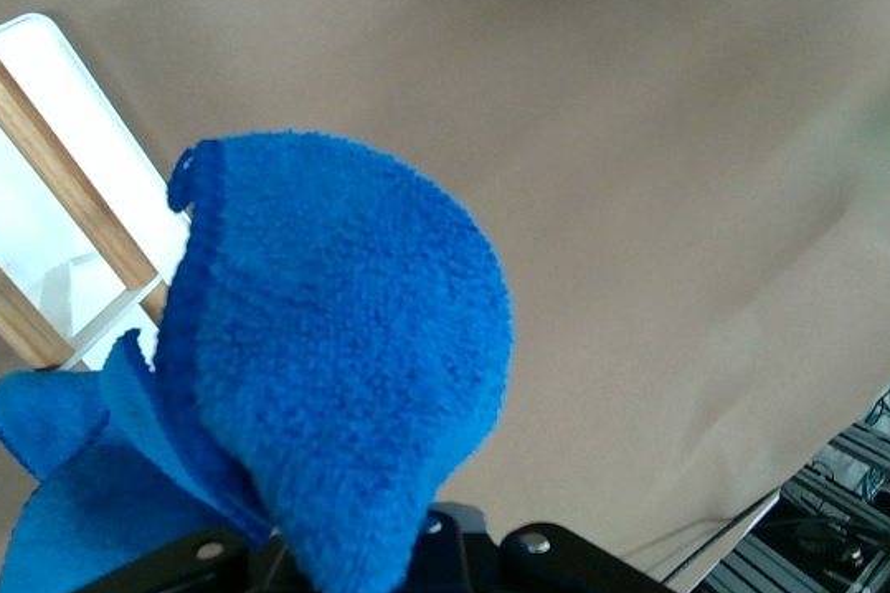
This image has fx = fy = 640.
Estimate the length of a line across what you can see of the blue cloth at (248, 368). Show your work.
Actual span ≈ 7.1 cm
Edge pixels: (246, 136), (250, 542)
Span in pixels = √((250 - 246)² + (542 - 136)²) = 406 px
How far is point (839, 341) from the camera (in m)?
0.792
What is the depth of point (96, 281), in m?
0.355
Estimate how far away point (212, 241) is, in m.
0.103
